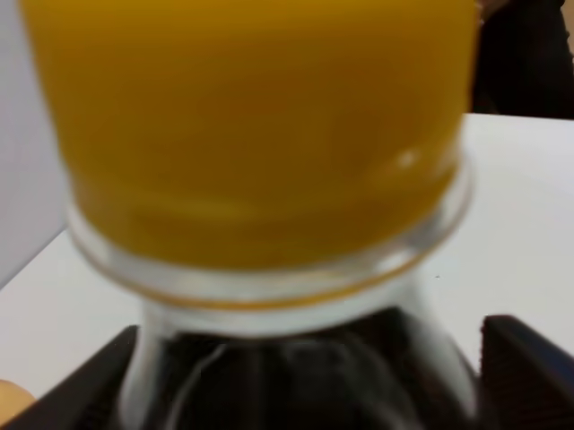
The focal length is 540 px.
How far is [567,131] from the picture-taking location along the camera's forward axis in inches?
17.88
